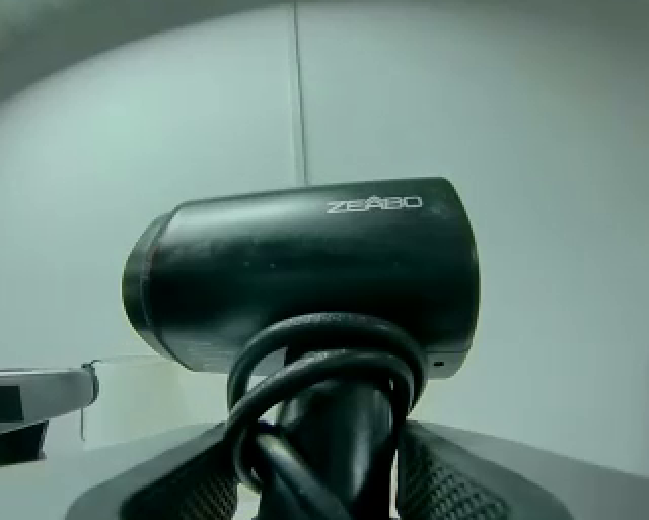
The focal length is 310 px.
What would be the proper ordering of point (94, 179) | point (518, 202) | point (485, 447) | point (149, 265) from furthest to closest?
point (94, 179)
point (518, 202)
point (149, 265)
point (485, 447)

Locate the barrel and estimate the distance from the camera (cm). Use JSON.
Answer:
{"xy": [305, 277], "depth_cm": 9.9}

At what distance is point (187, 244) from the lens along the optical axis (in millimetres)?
107

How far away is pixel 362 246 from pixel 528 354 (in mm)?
730

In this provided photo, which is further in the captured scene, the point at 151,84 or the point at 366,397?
the point at 151,84

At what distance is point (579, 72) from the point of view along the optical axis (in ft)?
2.55

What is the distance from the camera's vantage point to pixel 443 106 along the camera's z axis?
760 mm

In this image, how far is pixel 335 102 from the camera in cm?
77.8

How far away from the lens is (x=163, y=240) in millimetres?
109

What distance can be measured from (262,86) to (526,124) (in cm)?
74.7

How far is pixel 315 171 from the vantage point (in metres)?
0.74

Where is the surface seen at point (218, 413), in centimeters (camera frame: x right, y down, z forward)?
(-24.3, 34.7, 63.0)

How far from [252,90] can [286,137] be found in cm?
20.0

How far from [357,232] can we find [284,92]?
83.8 centimetres

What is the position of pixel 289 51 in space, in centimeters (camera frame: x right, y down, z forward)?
(-10.5, -62.2, 82.6)

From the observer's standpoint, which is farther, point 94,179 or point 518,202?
point 94,179

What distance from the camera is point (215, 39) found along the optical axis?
2.830ft

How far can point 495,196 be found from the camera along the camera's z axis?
0.70 metres
